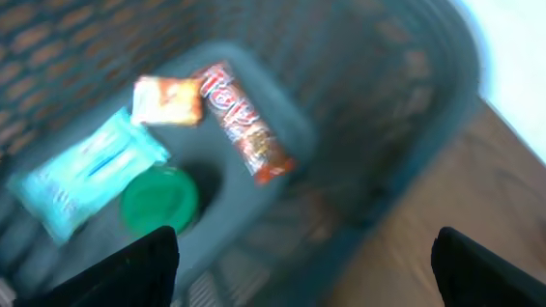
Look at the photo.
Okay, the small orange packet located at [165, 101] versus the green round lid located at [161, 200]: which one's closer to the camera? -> green round lid
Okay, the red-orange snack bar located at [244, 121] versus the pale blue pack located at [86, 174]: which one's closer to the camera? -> pale blue pack
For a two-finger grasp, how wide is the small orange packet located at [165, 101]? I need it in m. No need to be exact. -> 0.08
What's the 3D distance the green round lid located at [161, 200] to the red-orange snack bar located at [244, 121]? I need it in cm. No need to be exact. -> 15
